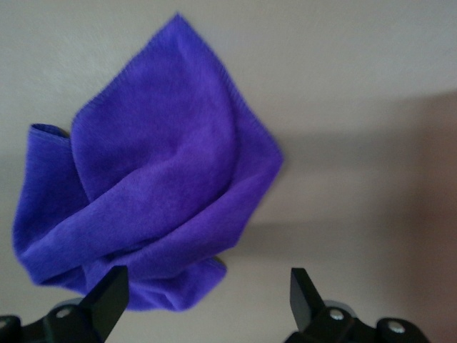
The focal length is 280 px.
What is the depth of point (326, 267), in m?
0.241
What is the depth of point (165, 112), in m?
0.207
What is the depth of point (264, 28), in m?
0.196
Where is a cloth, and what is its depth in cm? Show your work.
Position in the image: (156, 193)
Edges: (31, 278), (250, 110)
Size in pixels = sqrt((250 - 31)^2 + (278 - 110)^2) = 276 px
True size: about 20.9 cm
Depth = focal length * true size / size in pixels = 280 * 20.9 / 276 = 21.2 cm
